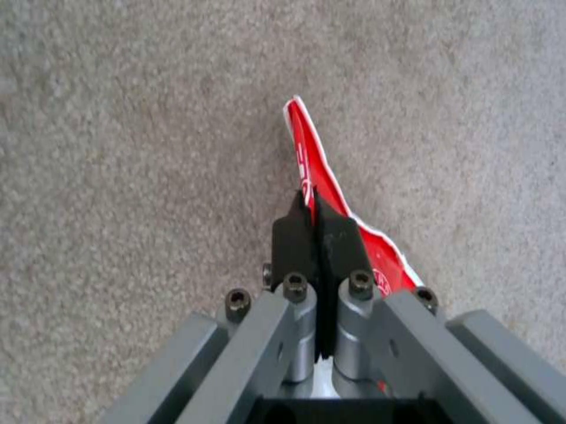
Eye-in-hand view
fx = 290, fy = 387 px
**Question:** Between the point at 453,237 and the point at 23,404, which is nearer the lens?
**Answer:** The point at 23,404.

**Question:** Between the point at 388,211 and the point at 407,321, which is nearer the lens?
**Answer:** The point at 407,321.

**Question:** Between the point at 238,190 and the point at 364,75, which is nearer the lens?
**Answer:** The point at 238,190.

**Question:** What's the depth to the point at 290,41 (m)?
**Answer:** ~0.166 m.

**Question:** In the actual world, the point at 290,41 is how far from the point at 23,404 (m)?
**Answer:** ~0.182 m.

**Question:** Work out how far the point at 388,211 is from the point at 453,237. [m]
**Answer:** ~0.071 m.

